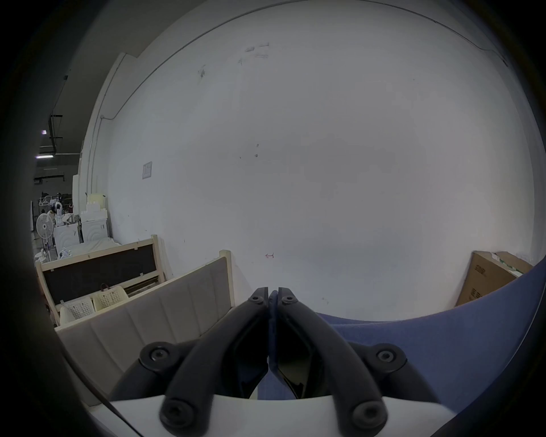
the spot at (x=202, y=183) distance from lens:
0.998 metres
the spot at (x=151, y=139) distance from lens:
1.236 metres
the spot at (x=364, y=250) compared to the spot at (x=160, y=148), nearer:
The spot at (x=364, y=250)
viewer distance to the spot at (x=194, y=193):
1.036 metres
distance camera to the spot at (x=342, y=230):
0.722 metres
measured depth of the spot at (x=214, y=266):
0.825 metres
